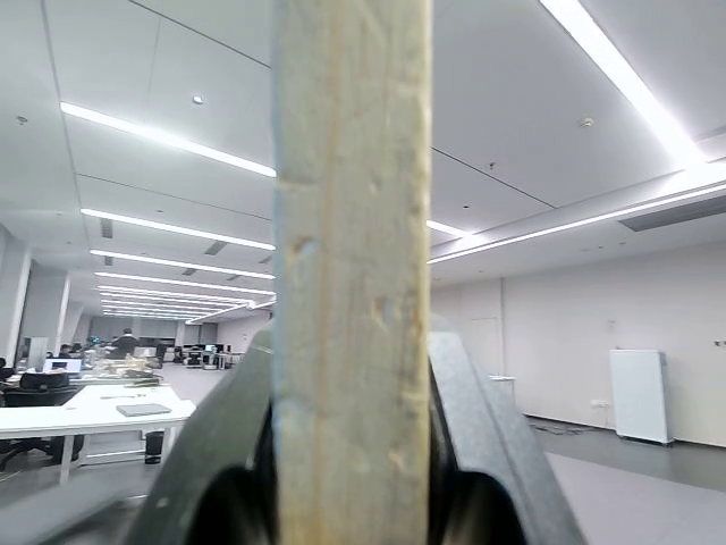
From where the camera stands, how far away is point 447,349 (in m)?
0.07

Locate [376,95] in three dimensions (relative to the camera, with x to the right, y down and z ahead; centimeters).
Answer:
(0.3, -3.3, 5.9)

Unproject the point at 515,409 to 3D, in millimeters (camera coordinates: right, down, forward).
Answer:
(28, 21, 62)

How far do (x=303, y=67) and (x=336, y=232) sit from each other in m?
0.03

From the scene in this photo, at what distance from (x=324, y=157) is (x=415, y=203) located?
17 millimetres

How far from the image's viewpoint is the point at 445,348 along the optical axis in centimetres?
7.4

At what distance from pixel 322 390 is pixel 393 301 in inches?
0.76

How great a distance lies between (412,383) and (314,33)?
2.40 inches

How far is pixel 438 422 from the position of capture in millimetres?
60

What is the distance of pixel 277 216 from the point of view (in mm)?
58

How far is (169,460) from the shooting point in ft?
0.18

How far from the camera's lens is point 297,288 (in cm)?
5.7

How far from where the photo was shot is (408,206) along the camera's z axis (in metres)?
0.06

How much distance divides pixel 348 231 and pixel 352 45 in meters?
0.03

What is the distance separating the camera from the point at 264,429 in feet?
0.19

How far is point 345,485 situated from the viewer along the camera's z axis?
0.06 m

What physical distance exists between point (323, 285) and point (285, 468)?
0.104 ft

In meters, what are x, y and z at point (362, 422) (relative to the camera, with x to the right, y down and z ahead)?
(0.000, 0.022, 0.059)
